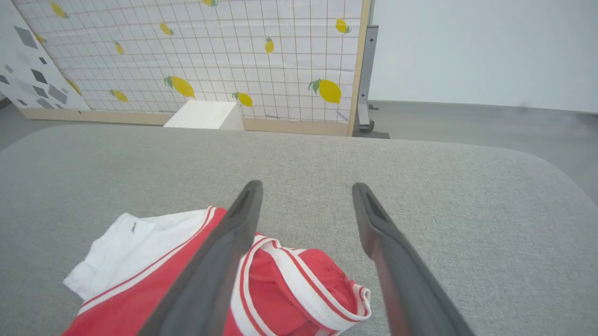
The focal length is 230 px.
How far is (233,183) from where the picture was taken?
323 millimetres

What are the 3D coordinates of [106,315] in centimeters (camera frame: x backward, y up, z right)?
(-19.0, -13.0, -16.9)

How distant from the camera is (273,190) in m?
0.312

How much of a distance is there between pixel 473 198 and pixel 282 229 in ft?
0.807

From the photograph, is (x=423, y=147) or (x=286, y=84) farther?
(x=286, y=84)

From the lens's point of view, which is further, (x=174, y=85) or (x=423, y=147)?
(x=174, y=85)

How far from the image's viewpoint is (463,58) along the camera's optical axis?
84.8cm

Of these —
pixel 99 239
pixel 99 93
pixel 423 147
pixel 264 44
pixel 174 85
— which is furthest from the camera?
pixel 99 93

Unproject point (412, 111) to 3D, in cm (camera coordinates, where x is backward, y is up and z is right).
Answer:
(-104.2, 24.9, 50.6)

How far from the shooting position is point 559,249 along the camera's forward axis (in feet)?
0.818

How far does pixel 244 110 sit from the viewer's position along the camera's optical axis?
949 millimetres

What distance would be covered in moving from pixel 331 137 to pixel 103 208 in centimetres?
35.1

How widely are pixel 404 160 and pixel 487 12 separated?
78.7 centimetres

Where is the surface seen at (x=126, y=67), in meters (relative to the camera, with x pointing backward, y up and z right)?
(-0.893, 0.394, -0.692)

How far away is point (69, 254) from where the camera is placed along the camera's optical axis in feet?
0.838

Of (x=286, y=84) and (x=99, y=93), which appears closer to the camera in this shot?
(x=286, y=84)

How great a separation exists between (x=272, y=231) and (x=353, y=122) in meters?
0.718

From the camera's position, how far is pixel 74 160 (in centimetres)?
38.1

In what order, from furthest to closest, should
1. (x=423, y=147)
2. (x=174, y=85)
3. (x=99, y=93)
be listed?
1. (x=99, y=93)
2. (x=174, y=85)
3. (x=423, y=147)

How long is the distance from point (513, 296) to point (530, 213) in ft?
0.414

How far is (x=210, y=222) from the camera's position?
25.5 centimetres

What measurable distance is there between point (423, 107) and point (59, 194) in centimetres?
118.8

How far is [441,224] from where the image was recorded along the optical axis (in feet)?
0.877
